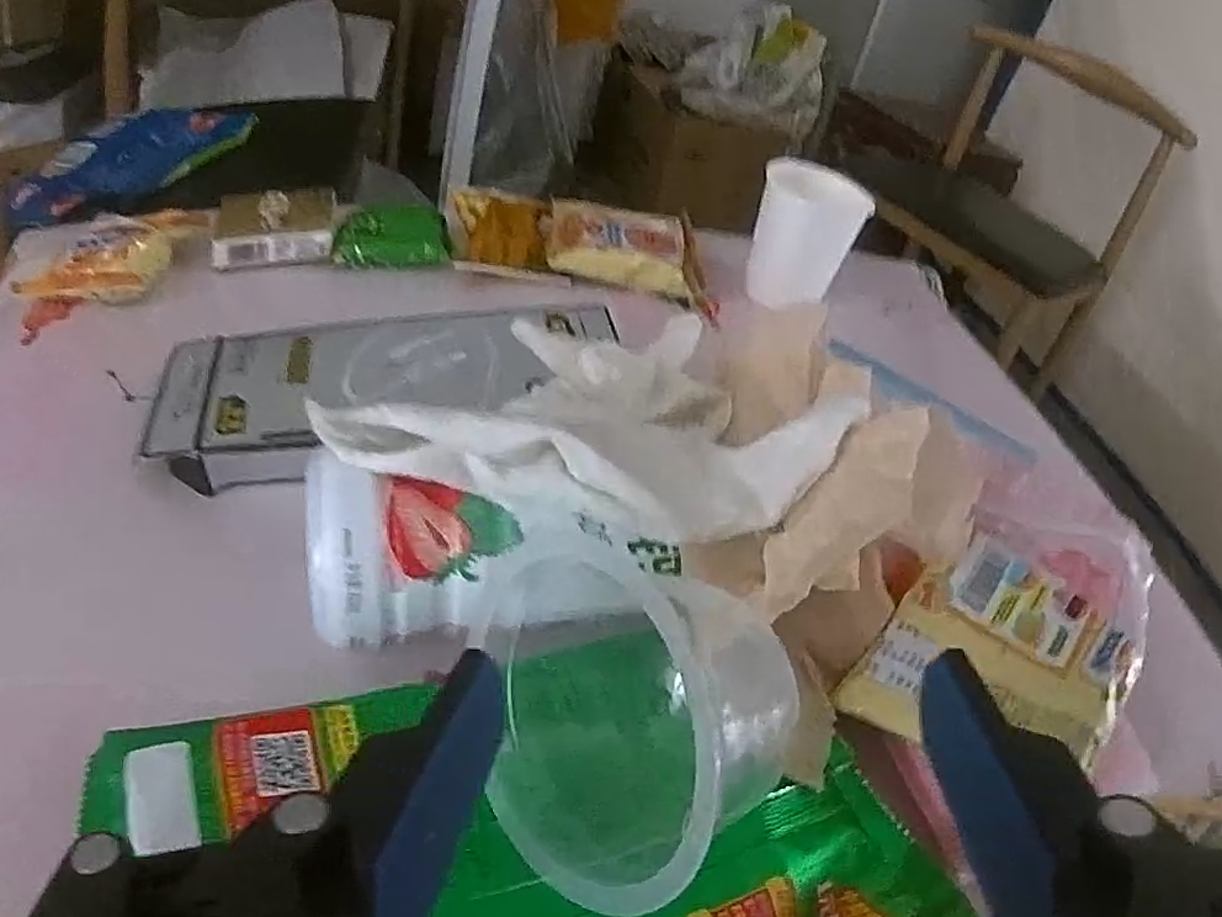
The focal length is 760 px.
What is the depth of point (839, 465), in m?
0.23
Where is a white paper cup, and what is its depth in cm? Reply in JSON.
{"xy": [814, 208], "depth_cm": 42.6}
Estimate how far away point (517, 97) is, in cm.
141.0
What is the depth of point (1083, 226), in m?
1.45
